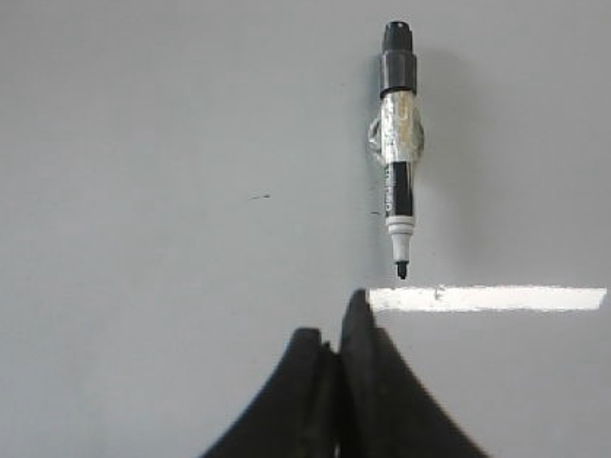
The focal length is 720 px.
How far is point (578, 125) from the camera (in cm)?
38.9
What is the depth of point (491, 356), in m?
0.364
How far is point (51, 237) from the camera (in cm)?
37.3
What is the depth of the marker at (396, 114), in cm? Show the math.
Real size: about 12.9 cm
Edges: (396, 22), (396, 269)
Size in pixels = 269 - 22 = 247 px
Distance from the camera = focal length * real size / size in pixels = 720 * 12.9 / 247 = 37.6 cm
